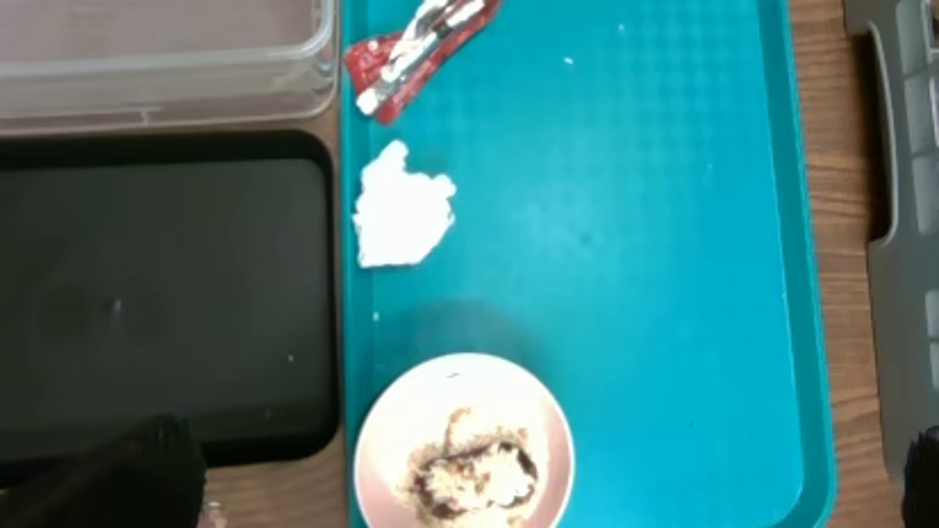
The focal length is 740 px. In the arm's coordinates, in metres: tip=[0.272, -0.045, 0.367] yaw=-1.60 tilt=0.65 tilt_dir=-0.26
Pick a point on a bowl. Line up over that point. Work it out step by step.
Bowl: pixel (460, 383)
Spot straight below the gripper: (450, 354)
Error right in the picture: about 0.006 m
Error up in the picture: about -0.017 m
Picture right, in the arm's axes = (cos(yaw), sin(yaw)) = (cos(-1.60), sin(-1.60)) = (-0.029, -1.000)
Picture up, in the arm's axes = (-sin(yaw), cos(yaw)) = (1.000, -0.029)
Move = error right * picture right + error up * picture up = 0.006 * (-0.029, -1.000) + (-0.017) * (1.000, -0.029) = (-0.017, -0.006) m
New position = tip + move = (0.272, -0.045) + (-0.017, -0.006) = (0.255, -0.051) m
Length of the move = sqrt((-0.017)^2 + (-0.006)^2) = 0.018 m
Lined up before the move (within 0.02 m)? 0.018 < 0.02, so yes
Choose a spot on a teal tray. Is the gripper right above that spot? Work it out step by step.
Teal tray: pixel (617, 271)
Spot straight below the gripper: (450, 354)
Error right in the picture: about 0.108 m
Error up in the picture: about 0.052 m
Picture right, in the arm's axes = (cos(yaw), sin(yaw)) = (cos(-1.60), sin(-1.60)) = (-0.029, -1.000)
Picture up, in the arm's axes = (-sin(yaw), cos(yaw)) = (1.000, -0.029)
Move = error right * picture right + error up * picture up = 0.108 * (-0.029, -1.000) + 0.052 * (1.000, -0.029) = (0.049, -0.110) m
New position = tip + move = (0.272, -0.045) + (0.049, -0.110) = (0.321, -0.155) m
Length of the move = sqrt(0.049^2 + (-0.110)^2) = 0.120 m
Lined up (within 0.02 m)? 0.120 >= 0.02, so no
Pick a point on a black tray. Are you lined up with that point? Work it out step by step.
Black tray: pixel (82, 281)
Spot straight below the gripper: (450, 354)
Error right in the picture: about -0.215 m
Error up in the picture: about 0.038 m
Picture right, in the arm's axes = (cos(yaw), sin(yaw)) = (cos(-1.60), sin(-1.60)) = (-0.029, -1.000)
Picture up, in the arm's axes = (-sin(yaw), cos(yaw)) = (1.000, -0.029)
Move = error right * picture right + error up * picture up = -0.215 * (-0.029, -1.000) + 0.038 * (1.000, -0.029) = (0.044, 0.214) m
New position = tip + move = (0.272, -0.045) + (0.044, 0.214) = (0.316, 0.169) m
Length of the move = sqrt(0.044^2 + 0.214^2) = 0.218 m
Lined up (within 0.02 m)? 0.218 >= 0.02, so no
